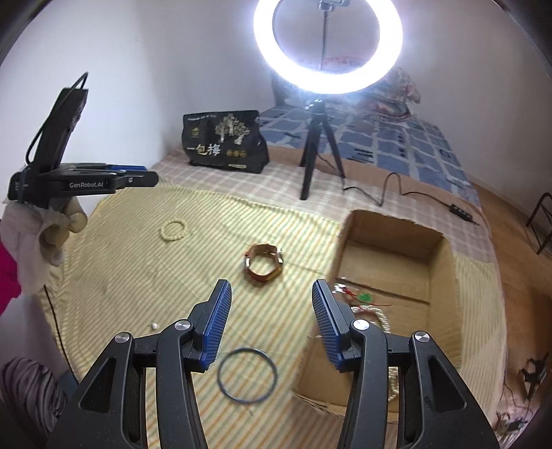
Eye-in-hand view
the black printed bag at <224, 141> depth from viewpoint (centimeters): 48.4
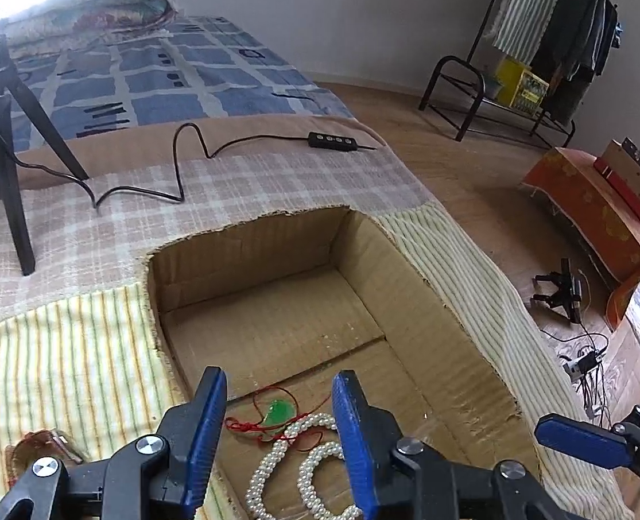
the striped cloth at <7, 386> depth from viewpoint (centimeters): 15.7
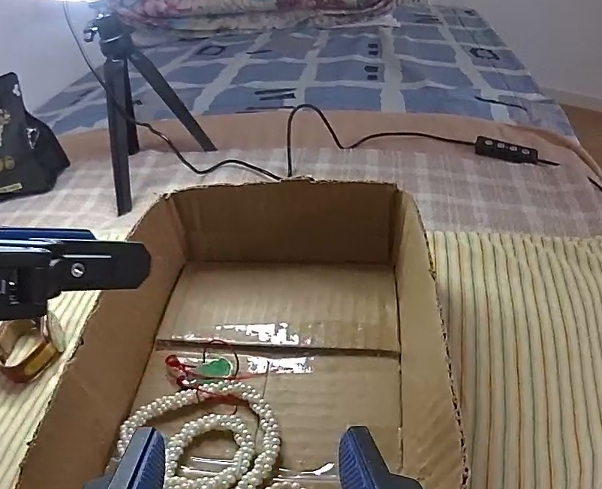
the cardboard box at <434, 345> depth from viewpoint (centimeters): 20.4
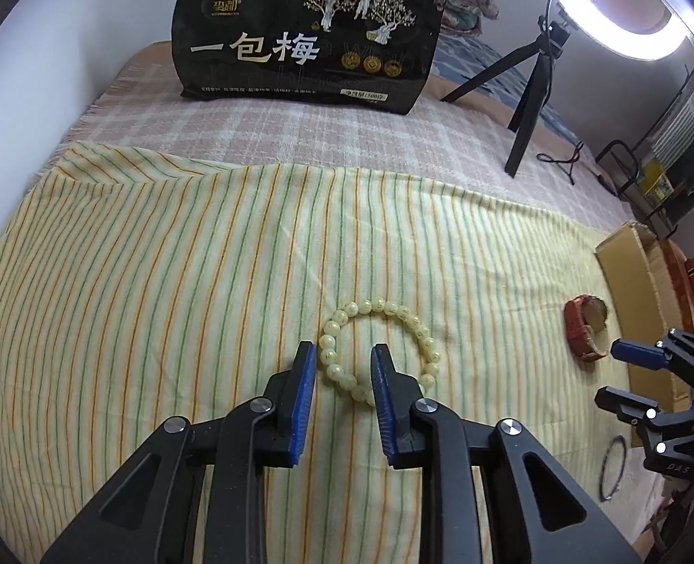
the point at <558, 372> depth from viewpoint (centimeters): 16.0
